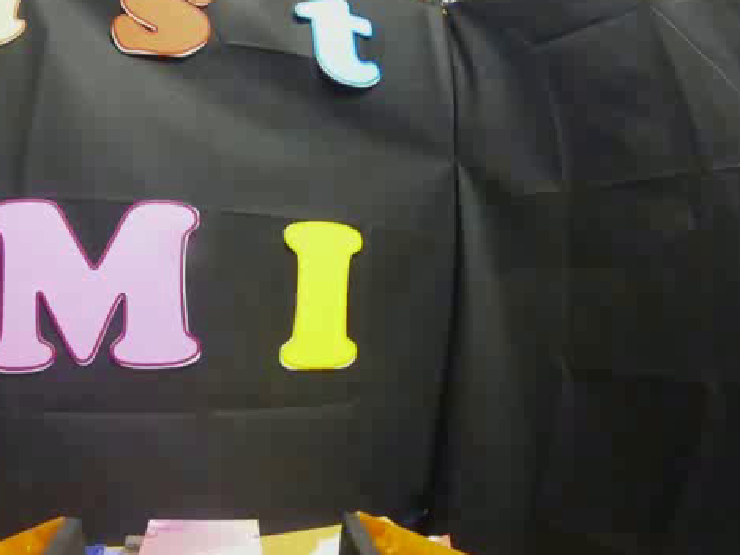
Of the two, point (x=193, y=448) and point (x=526, y=216), which is closest to the camera?
Point (x=193, y=448) is nearer.

i need the depth for point (x=51, y=254)
Looks like 28.3 inches.

Tell me how far into the scene point (x=89, y=35) sits, measured from the camera.
Depth: 30.5 inches.

Estimate how far from the lens point (x=270, y=229) is.
Estimated at 36.2 inches.

